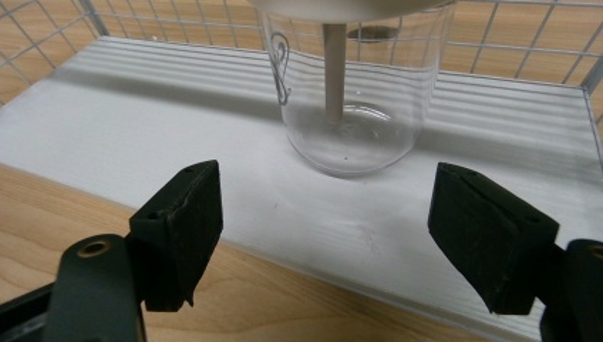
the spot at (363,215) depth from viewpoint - 14 centimeters
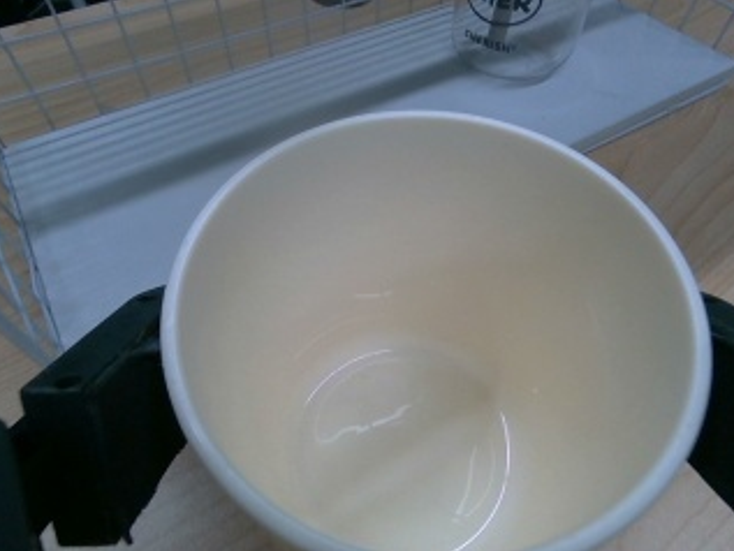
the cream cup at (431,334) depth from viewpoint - 14 centimeters
